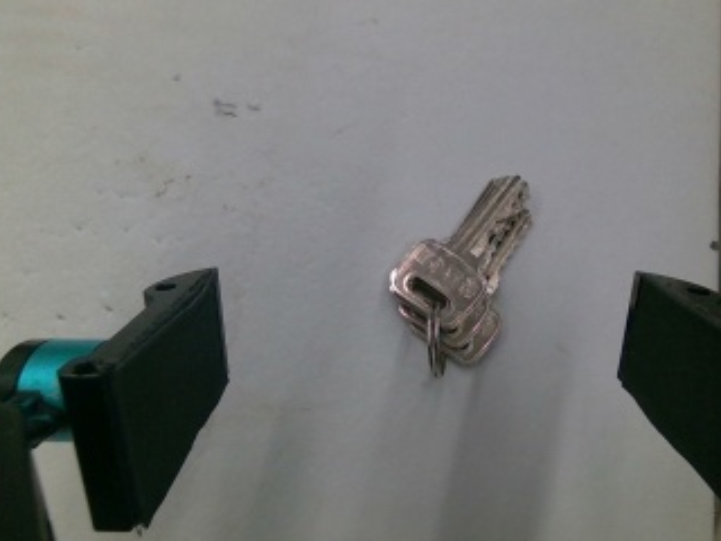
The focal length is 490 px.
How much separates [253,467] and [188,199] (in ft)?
0.28

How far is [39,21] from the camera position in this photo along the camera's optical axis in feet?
0.57

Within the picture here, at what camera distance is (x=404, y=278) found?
0.457 feet

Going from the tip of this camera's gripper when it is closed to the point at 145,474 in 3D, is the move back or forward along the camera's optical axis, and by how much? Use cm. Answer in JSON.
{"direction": "back", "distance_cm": 4.5}

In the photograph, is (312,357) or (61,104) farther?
(61,104)

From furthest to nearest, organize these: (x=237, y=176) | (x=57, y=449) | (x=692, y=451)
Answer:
(x=237, y=176), (x=57, y=449), (x=692, y=451)

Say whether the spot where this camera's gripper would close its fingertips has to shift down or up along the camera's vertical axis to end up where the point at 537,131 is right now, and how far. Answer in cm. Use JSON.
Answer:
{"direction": "up", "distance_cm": 5.3}

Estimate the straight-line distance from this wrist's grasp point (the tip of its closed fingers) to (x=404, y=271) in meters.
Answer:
0.03

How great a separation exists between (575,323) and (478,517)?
0.203 ft

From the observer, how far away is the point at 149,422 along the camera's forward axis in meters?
0.07

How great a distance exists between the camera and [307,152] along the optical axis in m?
0.16

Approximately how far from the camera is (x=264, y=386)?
0.14m

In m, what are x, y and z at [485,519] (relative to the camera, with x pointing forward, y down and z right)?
(0.131, 0.068, 0.034)

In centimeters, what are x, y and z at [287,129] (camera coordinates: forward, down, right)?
(16.2, -4.7, -2.4)

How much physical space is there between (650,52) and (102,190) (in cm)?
19.1

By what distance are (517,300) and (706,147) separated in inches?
3.33

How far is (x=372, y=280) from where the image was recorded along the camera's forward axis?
149 millimetres

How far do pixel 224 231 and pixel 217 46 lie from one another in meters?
0.07

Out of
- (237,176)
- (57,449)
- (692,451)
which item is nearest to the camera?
(692,451)

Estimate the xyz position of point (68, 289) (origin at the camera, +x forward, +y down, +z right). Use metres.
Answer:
(0.150, 0.006, -0.088)

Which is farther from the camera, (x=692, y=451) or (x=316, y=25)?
(x=316, y=25)

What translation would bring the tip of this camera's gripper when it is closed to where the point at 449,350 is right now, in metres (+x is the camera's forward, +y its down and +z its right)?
(0.026, 0.015, 0.013)

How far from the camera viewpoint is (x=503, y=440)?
136 mm

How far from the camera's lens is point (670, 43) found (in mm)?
168

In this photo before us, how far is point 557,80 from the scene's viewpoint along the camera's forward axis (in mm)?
165

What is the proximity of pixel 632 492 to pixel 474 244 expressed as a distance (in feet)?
0.27

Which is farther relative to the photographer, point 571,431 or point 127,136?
point 127,136
